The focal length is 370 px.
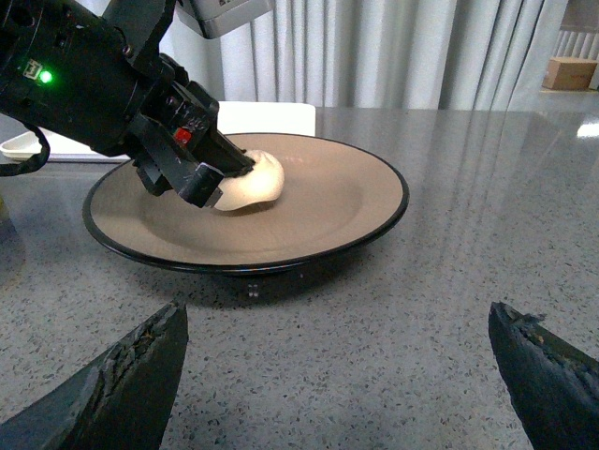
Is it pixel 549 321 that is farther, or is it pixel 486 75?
pixel 486 75

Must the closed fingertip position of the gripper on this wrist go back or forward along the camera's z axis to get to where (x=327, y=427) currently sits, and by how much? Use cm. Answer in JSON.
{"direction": "forward", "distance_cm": 6.2}

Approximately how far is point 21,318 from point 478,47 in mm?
730

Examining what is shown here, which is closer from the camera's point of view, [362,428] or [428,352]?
[362,428]

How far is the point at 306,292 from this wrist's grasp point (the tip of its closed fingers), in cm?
14.1

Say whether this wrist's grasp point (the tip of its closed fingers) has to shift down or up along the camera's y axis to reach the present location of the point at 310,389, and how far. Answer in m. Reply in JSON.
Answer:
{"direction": "down", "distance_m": 0.054}

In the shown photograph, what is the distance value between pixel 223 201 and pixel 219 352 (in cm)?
11.1

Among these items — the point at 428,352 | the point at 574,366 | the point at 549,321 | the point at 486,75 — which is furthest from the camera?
the point at 486,75

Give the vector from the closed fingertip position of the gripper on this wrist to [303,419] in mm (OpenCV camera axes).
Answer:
(-6, 62, 65)

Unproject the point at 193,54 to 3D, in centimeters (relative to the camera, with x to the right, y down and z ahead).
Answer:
(-19.2, -31.5, 66.9)

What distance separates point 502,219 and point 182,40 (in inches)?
23.43

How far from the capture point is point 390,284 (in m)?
0.249

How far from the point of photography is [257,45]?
0.656 m

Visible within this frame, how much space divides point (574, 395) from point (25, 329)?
25.2 cm

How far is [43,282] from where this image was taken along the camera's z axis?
0.246 metres

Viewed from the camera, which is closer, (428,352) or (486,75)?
(428,352)

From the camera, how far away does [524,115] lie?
0.668 meters

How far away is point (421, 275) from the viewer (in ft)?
0.846

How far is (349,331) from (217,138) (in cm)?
14.7

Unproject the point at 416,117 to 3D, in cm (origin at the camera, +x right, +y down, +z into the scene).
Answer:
(20.4, -19.4, 64.5)

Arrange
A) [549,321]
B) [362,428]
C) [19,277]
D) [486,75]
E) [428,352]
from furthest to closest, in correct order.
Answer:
1. [486,75]
2. [19,277]
3. [549,321]
4. [428,352]
5. [362,428]

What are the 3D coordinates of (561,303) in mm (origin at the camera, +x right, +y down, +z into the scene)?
(167, 47, 236)

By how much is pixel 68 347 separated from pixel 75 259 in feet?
0.299

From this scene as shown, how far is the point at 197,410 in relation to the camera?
16.9 centimetres

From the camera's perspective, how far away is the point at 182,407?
170 mm

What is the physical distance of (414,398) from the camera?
17.5 centimetres

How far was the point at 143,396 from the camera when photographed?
7.8 centimetres
